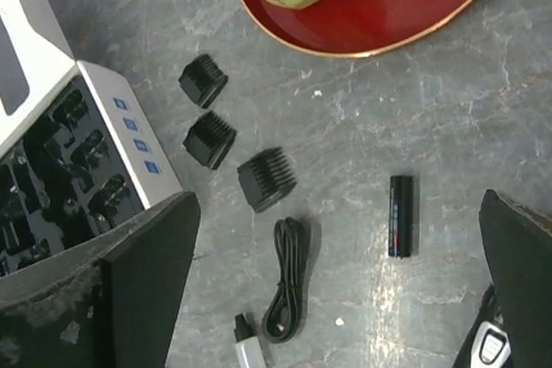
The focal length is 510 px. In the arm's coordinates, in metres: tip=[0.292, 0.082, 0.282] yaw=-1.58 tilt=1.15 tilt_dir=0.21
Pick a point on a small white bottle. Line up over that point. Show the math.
Small white bottle: pixel (248, 350)
Going straight down, the gripper lands at: (492, 231)
Error right in the image ~ -0.213 m
Error up in the image ~ -0.100 m
Image right, in the arm's axes = (cos(yaw), sin(yaw)) = (cos(-1.58), sin(-1.58)) = (-0.009, -1.000)
Image up, in the arm's axes = (-sin(yaw), cos(yaw)) = (1.000, -0.009)
Move = error right * image right + error up * image up = -0.213 * (-0.009, -1.000) + (-0.100) * (1.000, -0.009) = (-0.098, 0.214) m
New position = tip + move = (0.292, 0.082) + (-0.098, 0.214) = (0.194, 0.296) m
Length of the move = sqrt((-0.098)**2 + 0.214**2) = 0.235 m
Already lined up (within 0.02 m)? 0.235 >= 0.02, so no
